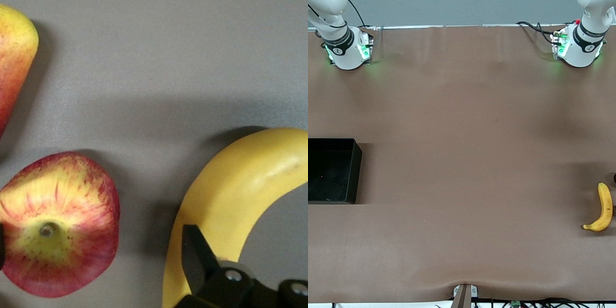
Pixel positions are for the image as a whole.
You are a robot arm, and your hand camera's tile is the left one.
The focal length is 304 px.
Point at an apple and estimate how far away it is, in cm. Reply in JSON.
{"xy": [59, 224], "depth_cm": 14.7}
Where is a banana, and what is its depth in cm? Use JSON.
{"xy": [242, 202], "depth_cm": 16.4}
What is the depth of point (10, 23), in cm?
16.5
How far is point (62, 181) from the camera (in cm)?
14.6
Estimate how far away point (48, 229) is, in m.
0.148
